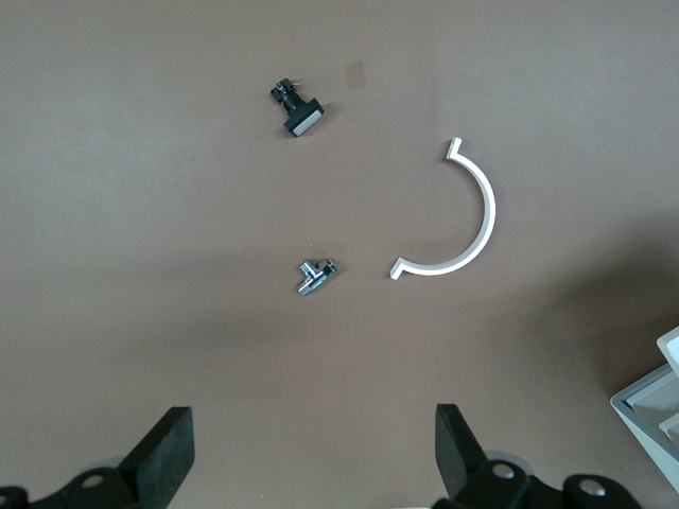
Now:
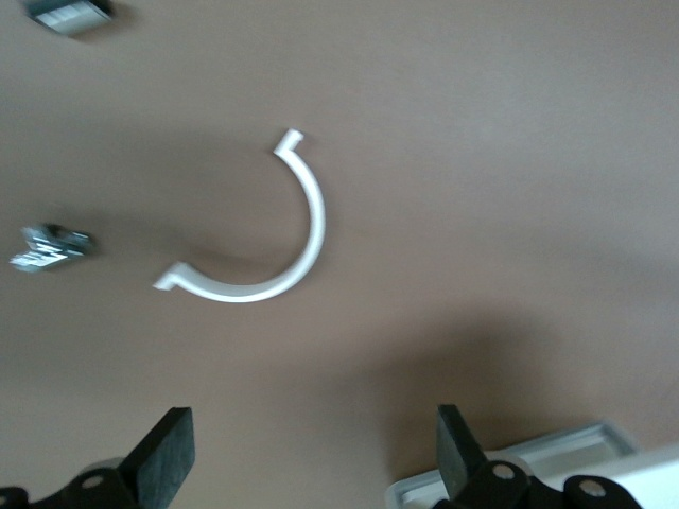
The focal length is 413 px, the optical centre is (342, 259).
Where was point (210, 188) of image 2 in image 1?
[406, 199]
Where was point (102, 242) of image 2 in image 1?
[343, 261]
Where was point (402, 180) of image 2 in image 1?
[538, 146]
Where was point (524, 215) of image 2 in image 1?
[643, 137]
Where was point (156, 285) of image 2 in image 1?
[387, 279]
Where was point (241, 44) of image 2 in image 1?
[403, 98]
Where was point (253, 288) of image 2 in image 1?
[453, 261]
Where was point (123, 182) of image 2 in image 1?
[349, 215]
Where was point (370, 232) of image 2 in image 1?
[527, 192]
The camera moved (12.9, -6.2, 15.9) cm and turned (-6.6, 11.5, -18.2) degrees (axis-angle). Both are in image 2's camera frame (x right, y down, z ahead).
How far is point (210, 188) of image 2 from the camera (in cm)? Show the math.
Match in image 1: (406, 199)
Lens distortion: small
Without the rotation = (406, 199) rotated by (6.6, -11.5, 18.2) degrees = (348, 162)
Parallax in x = 348 - 210 = 138 px
Pixels from centre = 348 - 342 = 6 px
Depth = (focal length × move right - pixels from centre × move ahead) / parallax = (413 × 12.9 - 6 × 15.9) / 138 = (5327.7 - 95.4) / 138 = 5232.3 / 138 = 37.9 cm
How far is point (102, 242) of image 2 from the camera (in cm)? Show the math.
Match in image 1: (343, 261)
Lens distortion: small
Without the rotation = (343, 261) rotated by (6.6, -11.5, 18.2) degrees = (267, 200)
Parallax in x = 267 - 102 = 165 px
Pixels from centre = 267 - 342 = -75 px
Depth = (focal length × move right - pixels from centre × move ahead) / parallax = (413 × 12.9 - (-75) × 15.9) / 165 = (5327.7 - (-1192.5)) / 165 = 6520.2 / 165 = 39.5 cm
